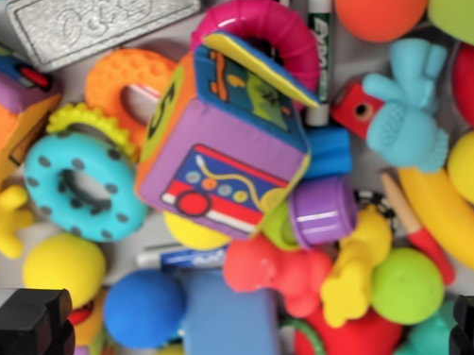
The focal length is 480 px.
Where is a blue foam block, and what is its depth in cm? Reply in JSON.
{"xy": [230, 328], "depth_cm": 39.3}
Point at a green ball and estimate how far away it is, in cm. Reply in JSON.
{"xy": [407, 280], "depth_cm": 37.2}
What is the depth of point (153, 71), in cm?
32.5
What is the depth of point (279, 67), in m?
0.25
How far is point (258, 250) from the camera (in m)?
0.36
